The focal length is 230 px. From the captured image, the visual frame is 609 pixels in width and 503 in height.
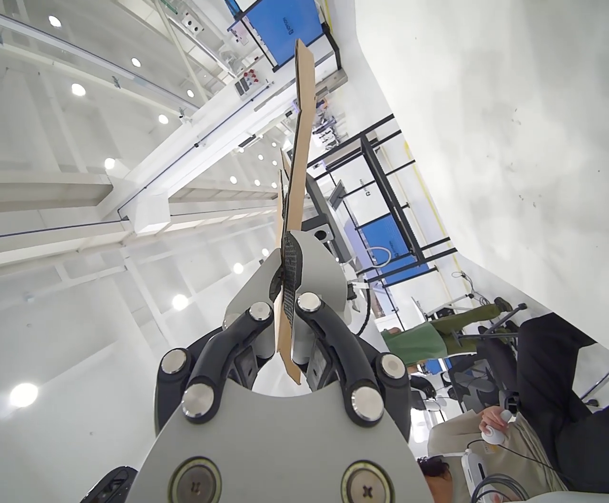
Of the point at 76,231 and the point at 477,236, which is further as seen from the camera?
the point at 76,231

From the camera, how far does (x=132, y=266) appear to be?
339.2cm

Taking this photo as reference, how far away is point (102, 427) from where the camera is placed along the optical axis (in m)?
2.423

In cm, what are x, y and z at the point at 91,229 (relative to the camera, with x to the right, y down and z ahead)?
(-257.2, -19.9, 286.3)

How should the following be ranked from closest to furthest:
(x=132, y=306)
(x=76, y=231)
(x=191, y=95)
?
(x=76, y=231)
(x=132, y=306)
(x=191, y=95)

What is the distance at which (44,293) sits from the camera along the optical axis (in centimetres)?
252.3

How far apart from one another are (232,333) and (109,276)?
3.948 metres

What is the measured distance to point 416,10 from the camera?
258 millimetres

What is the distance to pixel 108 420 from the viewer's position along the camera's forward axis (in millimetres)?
2494

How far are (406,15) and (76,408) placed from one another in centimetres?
387.2

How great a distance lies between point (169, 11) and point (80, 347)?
566.0cm

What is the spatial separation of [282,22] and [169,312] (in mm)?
4447

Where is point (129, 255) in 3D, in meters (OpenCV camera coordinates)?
(-2.470, 0.164, 3.448)

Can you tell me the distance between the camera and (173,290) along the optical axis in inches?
147.46

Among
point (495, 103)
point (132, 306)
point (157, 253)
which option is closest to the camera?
point (495, 103)

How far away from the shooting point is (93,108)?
11.254 feet

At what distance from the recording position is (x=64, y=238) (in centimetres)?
260.6

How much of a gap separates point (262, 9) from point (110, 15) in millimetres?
3267

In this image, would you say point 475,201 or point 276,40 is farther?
point 276,40

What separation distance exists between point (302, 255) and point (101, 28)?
6.151m

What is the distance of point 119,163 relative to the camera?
3476mm

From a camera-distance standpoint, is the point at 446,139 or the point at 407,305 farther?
the point at 407,305

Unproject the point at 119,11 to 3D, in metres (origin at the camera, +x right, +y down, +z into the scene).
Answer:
(-3.109, -4.234, 3.695)
